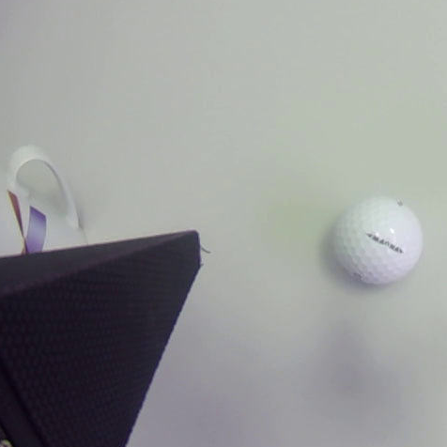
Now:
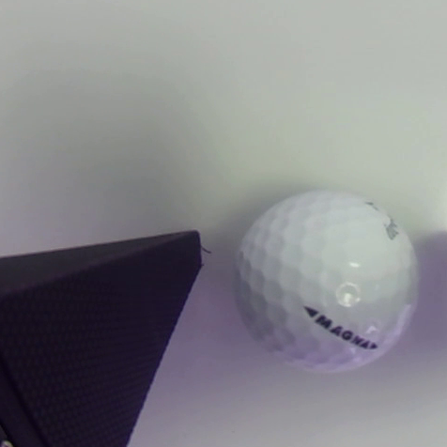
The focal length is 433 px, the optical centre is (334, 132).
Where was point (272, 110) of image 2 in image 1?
[342, 178]
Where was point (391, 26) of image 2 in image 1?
[393, 124]
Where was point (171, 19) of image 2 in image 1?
[278, 145]
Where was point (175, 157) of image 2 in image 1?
[295, 211]
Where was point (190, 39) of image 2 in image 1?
[291, 153]
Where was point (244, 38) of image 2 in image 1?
[320, 147]
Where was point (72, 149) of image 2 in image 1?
[234, 220]
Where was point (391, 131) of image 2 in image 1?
[403, 175]
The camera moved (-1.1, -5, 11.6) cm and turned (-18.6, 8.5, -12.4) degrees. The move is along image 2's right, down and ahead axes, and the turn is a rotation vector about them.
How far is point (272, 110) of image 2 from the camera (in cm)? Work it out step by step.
In image 1: (342, 178)
Lens distortion: small
Without the rotation = (342, 178) rotated by (18.6, -8.5, 12.4) degrees = (282, 30)
Shift in y = 30 − 110 = -80 px
Pixels from centre = 30 − 132 = -102 px
Depth = (focal length × move down − pixels from centre × move ahead) ÷ shift = (433 × (-5) − (-102) × 11.6) ÷ (-80) = (-2165 − (-1183.2)) ÷ (-80) = -981.8 ÷ (-80) = 12.3 cm
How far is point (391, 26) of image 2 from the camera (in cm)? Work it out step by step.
In image 1: (393, 124)
Lens distortion: small
Without the rotation = (393, 124) rotated by (18.6, -8.5, 12.4) degrees = (346, -14)
Shift in x = 346 − 391 = -45 px
Pixels from centre = 346 − 334 = 12 px
Depth = (focal length × move right − pixels from centre × move ahead) ÷ shift = (433 × (-1.1) − 12 × 11.6) ÷ (-45) = (-476.3 − 139.2) ÷ (-45) = -615.5 ÷ (-45) = 13.7 cm
